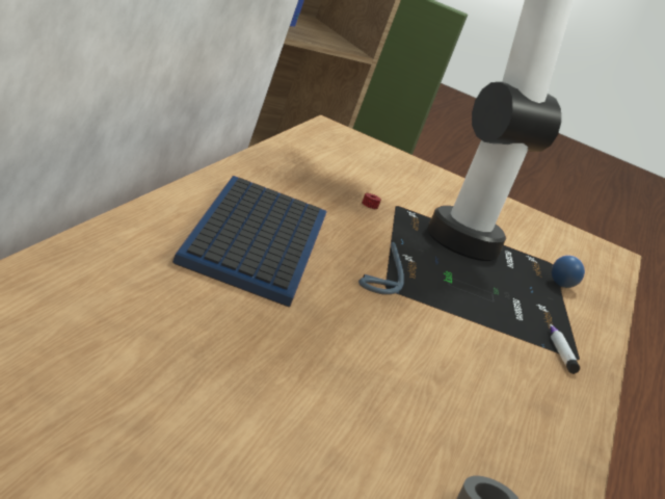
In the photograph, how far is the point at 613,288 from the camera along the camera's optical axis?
5.231 ft

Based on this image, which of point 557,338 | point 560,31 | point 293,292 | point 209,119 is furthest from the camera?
point 209,119

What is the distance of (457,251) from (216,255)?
435 millimetres

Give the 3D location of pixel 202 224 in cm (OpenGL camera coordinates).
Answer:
(-14.5, 2.8, -123.3)

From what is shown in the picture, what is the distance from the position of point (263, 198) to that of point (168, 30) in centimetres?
25.9

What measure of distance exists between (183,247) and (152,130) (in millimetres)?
414

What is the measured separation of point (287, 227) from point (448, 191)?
507 mm

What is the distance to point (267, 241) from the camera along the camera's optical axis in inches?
49.00

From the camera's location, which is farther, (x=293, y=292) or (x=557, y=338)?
(x=557, y=338)

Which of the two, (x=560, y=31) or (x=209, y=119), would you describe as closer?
(x=560, y=31)

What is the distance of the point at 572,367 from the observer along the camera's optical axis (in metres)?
1.245

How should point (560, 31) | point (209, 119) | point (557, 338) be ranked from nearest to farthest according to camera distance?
point (557, 338) < point (560, 31) < point (209, 119)

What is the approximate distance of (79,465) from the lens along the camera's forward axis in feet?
2.569

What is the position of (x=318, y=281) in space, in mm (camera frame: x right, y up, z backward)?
(-16, -35, -1238)

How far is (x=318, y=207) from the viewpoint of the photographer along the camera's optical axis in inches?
55.58

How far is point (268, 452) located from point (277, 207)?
0.524 m

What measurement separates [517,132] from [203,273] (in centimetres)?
50.4

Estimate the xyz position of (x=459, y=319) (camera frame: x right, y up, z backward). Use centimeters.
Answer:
(14.7, -8.1, -128.1)

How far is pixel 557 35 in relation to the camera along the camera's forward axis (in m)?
1.425

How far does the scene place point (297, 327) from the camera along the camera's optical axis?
1.110 meters

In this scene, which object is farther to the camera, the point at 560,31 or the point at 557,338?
the point at 560,31

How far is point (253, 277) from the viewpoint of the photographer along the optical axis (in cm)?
115.0

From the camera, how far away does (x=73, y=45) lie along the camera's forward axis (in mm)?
1208
